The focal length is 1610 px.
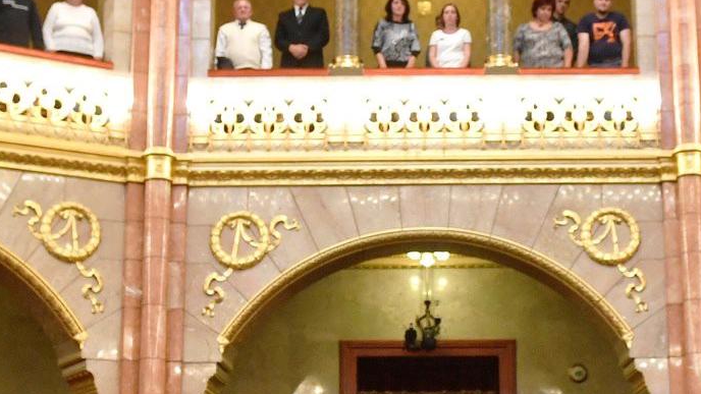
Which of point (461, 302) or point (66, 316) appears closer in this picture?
point (66, 316)

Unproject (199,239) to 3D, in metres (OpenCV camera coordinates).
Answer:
(-1.05, 0.30, 11.31)

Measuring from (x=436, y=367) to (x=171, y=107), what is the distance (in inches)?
135

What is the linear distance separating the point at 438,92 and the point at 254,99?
52.0 inches

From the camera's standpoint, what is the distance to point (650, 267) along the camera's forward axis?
1109 centimetres

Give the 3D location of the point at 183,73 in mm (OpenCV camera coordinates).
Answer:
(-1182, -874, 11643)

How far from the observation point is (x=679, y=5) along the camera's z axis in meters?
11.5

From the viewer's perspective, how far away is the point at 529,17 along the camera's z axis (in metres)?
13.8

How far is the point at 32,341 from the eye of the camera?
13066 millimetres

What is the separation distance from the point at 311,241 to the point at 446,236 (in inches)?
37.5

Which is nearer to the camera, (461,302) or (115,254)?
(115,254)

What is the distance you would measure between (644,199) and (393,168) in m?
1.77

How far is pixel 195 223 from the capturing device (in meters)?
11.3

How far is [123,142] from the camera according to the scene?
37.7 feet

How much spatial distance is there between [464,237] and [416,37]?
1620mm

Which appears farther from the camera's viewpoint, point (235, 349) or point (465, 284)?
point (465, 284)

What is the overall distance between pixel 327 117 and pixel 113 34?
1637 millimetres

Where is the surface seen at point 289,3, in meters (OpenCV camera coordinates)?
(-0.51, -1.65, 13.93)

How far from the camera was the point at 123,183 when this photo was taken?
11.4 meters

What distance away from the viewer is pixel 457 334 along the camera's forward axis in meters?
13.2

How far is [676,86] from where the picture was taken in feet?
37.3
